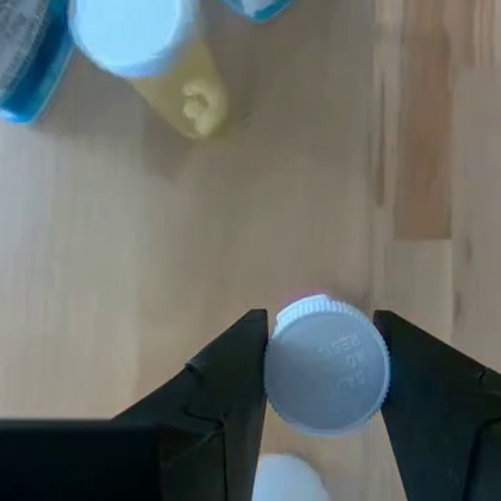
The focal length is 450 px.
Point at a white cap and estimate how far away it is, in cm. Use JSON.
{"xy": [326, 354], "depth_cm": 8.6}
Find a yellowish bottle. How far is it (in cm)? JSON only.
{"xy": [137, 35], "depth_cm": 15.7}
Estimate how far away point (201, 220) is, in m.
0.309
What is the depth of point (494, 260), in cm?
28.9
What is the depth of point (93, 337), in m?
0.312
